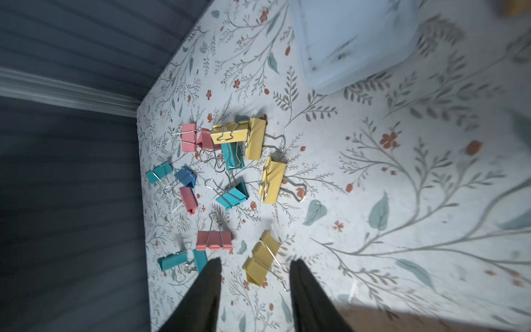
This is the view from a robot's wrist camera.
Prompt: If the pale yellow folding binder clip located at column 270, row 188 is struck on the side facing away from the blue clip located at column 185, row 174, which way does it get knocked from the camera's view, right or left?
A. right B. left
Response: B.

Prompt: In a horizontally flipped copy of this photo, which side would the pale yellow folding binder clip located at column 270, row 188 be on compared with the blue clip located at column 185, row 174, left or right?
A. left B. right
Response: A.

